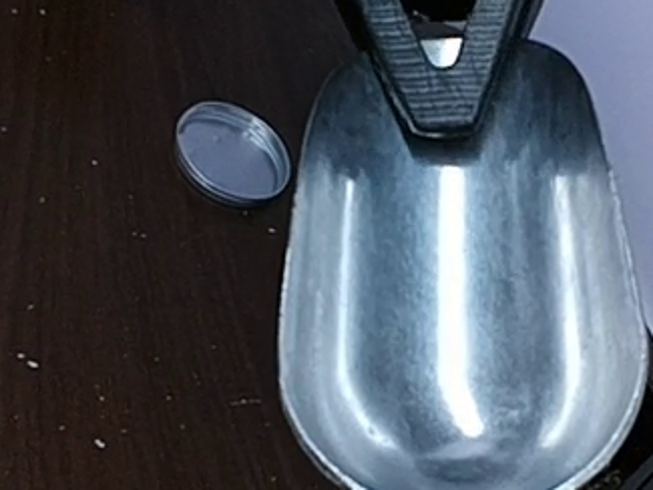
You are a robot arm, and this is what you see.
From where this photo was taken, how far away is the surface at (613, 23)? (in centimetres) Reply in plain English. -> Relative to the camera, the surface at (613, 23) sits at a depth of 73.9 centimetres.
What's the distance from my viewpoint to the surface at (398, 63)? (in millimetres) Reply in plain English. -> The depth of the surface at (398, 63) is 147 millimetres.
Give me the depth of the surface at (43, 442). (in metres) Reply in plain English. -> The camera is separated from the surface at (43, 442) by 0.299 metres.
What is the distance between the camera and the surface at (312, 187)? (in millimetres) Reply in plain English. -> The distance from the camera to the surface at (312, 187) is 130 millimetres.
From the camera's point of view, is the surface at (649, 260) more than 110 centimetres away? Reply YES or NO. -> NO.
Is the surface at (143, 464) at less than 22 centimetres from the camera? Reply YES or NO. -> NO.
